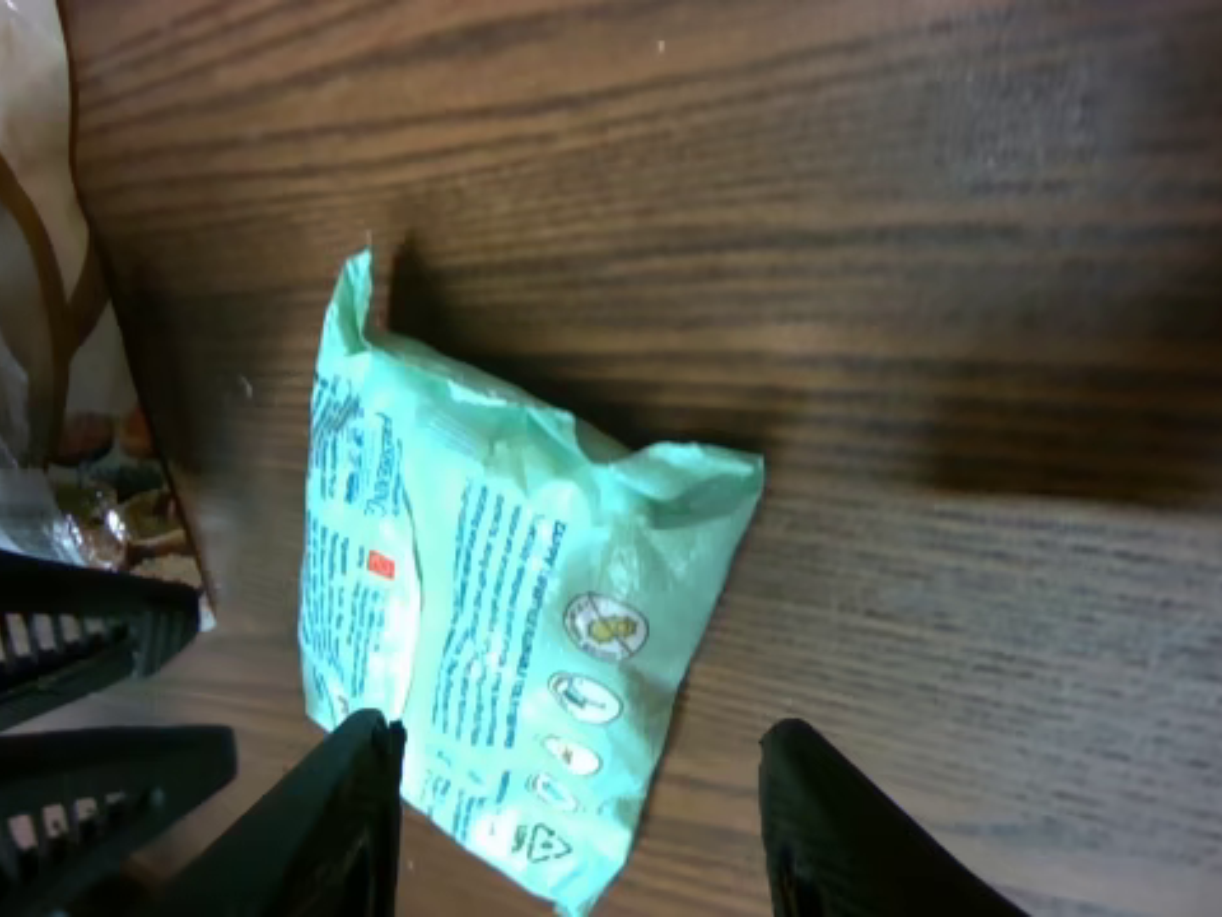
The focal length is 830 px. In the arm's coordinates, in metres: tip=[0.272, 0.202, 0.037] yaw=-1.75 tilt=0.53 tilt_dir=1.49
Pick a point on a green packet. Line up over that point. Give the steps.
Green packet: at (520, 546)
Going straight down, the gripper lands at: (713, 609)
Gap right in the image ≈ -0.027 m
Gap up in the image ≈ 0.007 m
Image right, in the arm's axes = (cos(yaw), sin(yaw)) = (cos(-1.75), sin(-1.75)) = (-0.178, -0.984)
Image up, in the arm's axes = (-sin(yaw), cos(yaw)) = (0.984, -0.178)
Move = gap right × image right + gap up × image up = -0.027 × (-0.178, -0.984) + 0.007 × (0.984, -0.178) = (0.012, 0.025) m
Target = tip + move = (0.272, 0.202) + (0.012, 0.025) = (0.284, 0.227) m
Distance to move = √(0.012² + 0.025²) = 0.028 m
Lined up already (within 0.02 m)? 0.028 ≥ 0.02, so no
